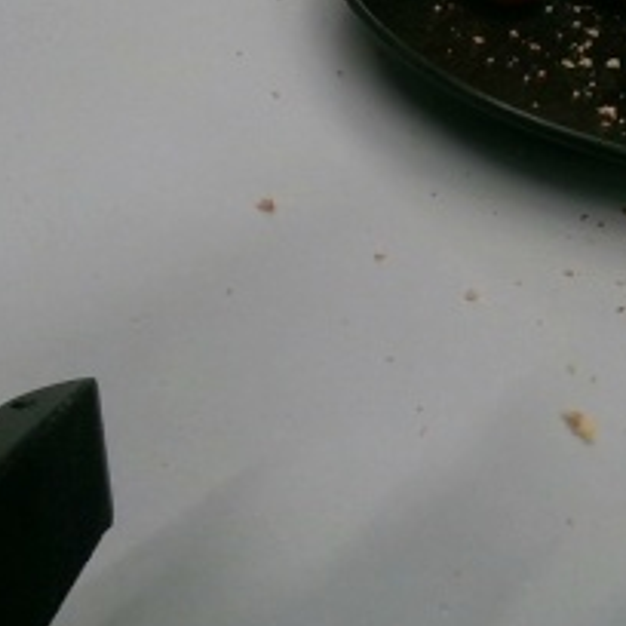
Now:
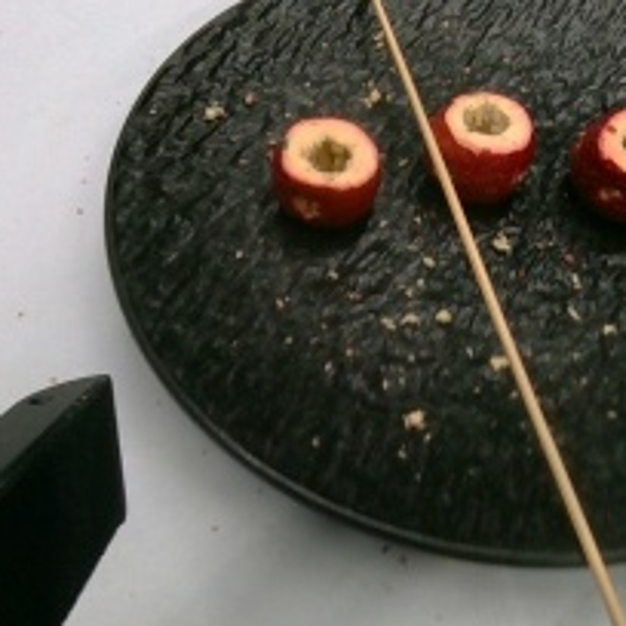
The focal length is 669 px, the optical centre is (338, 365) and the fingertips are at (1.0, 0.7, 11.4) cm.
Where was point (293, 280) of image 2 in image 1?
[484, 30]
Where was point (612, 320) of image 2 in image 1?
out of view
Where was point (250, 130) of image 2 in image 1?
out of view
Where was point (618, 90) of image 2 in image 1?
out of view
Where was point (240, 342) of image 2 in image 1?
[452, 51]
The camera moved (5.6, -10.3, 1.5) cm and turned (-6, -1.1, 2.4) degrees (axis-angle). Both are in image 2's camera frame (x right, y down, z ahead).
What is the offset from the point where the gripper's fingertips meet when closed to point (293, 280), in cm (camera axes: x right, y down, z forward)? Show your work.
Match in image 1: (484, 30)
Lens distortion: small
Without the rotation = (484, 30) rotated by (6, 1.1, -2.4) degrees = (490, -71)
Shift in y = -71 - 280 = -351 px
Pixels from centre = -71 - 365 = -436 px
Depth = (focal length * move down - pixels from centre * move ahead) / shift = (669 * (-10.3) - (-436) * 1.5) / (-351) = (-6890.7 - (-654)) / (-351) = -6236.7 / (-351) = 17.8 cm
Right of the camera = (x - centre x) * depth / focal length = (293 - 338) * 17.8 / 669 = -1.2 cm
Down from the camera = (y - centre y) * depth / focal length = (280 - 365) * 17.8 / 669 = -2.3 cm
Offset = (right, down, depth) - fingertips = (-1.2, -2.3, 17.8) - (1.0, 0.7, 11.4) = (-2.2, -3.0, 6.4) cm
If I closed now, would that point be between the fingertips? no
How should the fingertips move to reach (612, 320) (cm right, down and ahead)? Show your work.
Match in image 1: out of view, so can't triangulate
Depth by eye: about 17.7 cm
Right of the camera = (x - centre x) * depth / focal length = (612 - 338) * 17.7 / 669 = 7.2 cm
Down from the camera = (y - centre y) * depth / focal length = (320 - 365) * 17.7 / 669 = -1.2 cm
Offset = (right, down, depth) - fingertips = (7.2, -1.2, 17.7) - (1.0, 0.7, 11.4) = (6.2, -1.9, 6.3) cm
If I closed now, would that point be between the fingertips? no
